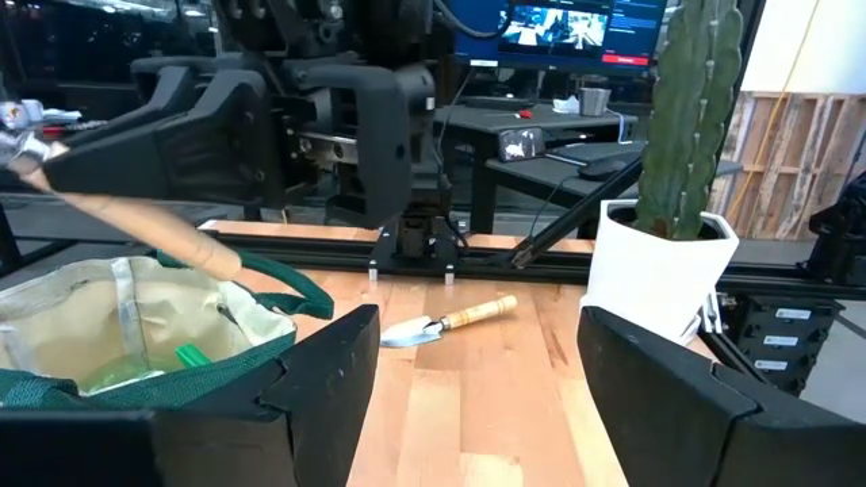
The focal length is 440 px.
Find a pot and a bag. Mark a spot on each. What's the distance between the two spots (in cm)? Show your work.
Pot: at (654, 275), depth ≈ 44.5 cm
Bag: at (133, 310), depth ≈ 30.6 cm
Offset in the image plane ≈ 43.6 cm
Depth offset = 44.5 − 30.6 = 13.9 cm
Straight-line distance = √(offset in the image plane² + depth offset²) = √(43.6² + 13.9²) = 45.8 cm
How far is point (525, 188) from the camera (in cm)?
101.5
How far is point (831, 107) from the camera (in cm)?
329.3
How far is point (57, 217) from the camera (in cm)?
306.0
